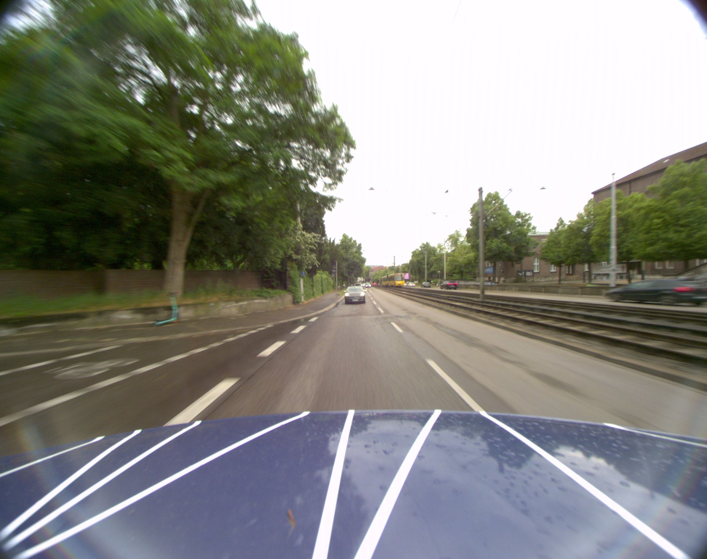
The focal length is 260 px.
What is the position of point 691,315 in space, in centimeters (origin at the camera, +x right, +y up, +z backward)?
(1480, -159, -1127)

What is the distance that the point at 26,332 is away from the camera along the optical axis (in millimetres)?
7676

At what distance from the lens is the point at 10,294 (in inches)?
388

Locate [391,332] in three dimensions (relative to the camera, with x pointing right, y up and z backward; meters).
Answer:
(1.34, -1.89, -9.10)

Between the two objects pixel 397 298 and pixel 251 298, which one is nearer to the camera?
pixel 251 298

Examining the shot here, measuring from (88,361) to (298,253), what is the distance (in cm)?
1474

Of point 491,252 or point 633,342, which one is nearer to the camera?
point 633,342

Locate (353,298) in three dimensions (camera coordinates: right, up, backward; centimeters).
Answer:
(0, -154, -2054)

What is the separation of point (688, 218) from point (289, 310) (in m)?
34.6

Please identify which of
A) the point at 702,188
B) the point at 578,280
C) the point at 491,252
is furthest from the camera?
the point at 578,280

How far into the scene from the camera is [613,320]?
9.52m

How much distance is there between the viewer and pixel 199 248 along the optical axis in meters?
15.2

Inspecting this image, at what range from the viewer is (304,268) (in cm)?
2119

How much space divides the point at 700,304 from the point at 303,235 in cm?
2218

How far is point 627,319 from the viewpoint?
9.09 metres

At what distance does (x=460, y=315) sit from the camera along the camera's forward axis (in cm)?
1235

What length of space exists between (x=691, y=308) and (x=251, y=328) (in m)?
20.9

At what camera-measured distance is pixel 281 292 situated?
1772 centimetres

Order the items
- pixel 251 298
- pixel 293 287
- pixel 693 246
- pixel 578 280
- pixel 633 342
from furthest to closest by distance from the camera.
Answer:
pixel 578 280
pixel 693 246
pixel 293 287
pixel 251 298
pixel 633 342

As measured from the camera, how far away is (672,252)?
22739 millimetres

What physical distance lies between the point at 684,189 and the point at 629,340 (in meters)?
29.1

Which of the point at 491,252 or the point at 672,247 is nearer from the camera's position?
the point at 672,247

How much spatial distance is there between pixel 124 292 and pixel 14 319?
161 inches
